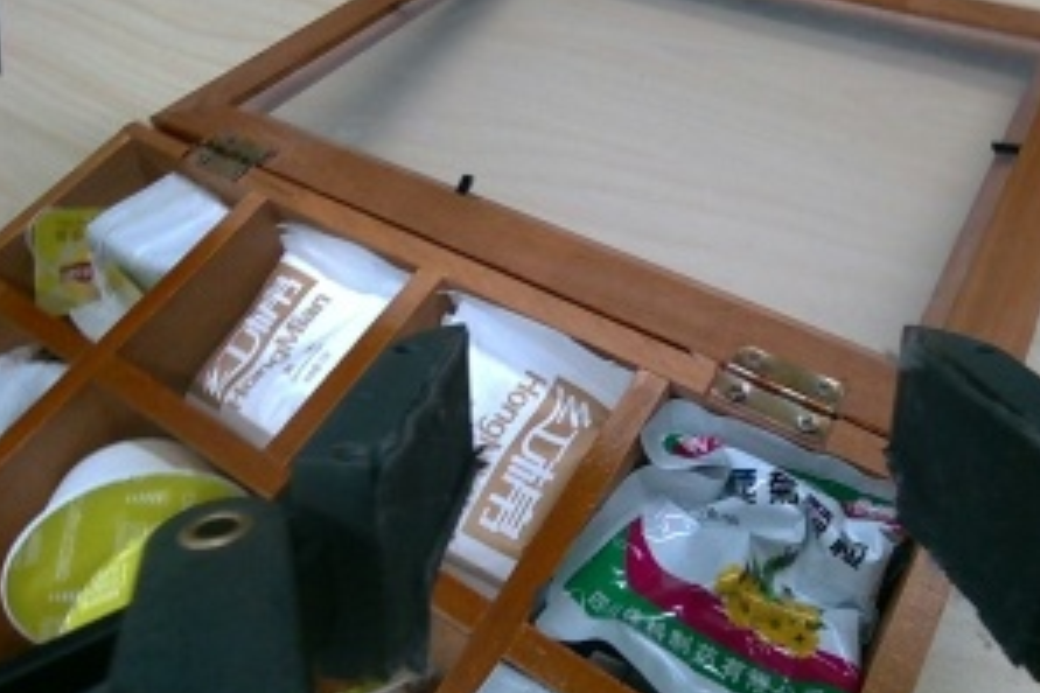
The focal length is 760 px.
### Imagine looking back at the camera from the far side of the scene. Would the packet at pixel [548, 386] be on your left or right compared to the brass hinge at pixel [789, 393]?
Right.

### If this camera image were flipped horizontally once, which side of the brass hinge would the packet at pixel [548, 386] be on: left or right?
Right.

